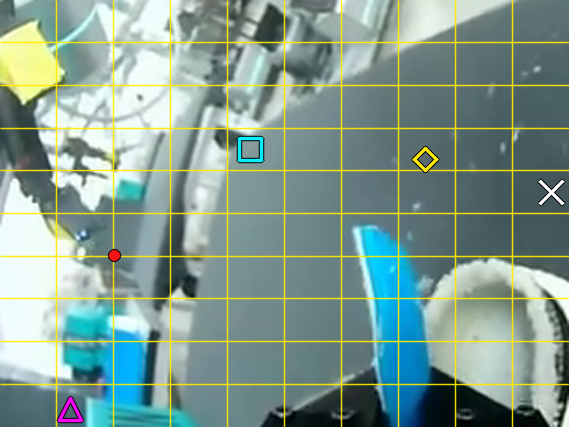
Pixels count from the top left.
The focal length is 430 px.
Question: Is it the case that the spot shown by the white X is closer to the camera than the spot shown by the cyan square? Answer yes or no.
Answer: Yes.

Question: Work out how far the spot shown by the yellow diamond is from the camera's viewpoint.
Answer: I'd estimate 253 millimetres.

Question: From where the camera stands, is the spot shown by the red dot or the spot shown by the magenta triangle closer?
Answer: Should be the spot shown by the magenta triangle.

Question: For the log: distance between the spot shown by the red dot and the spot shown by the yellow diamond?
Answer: My estimate is 2083 millimetres.

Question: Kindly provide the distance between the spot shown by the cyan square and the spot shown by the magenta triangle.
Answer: Somewhere around 1457 millimetres.

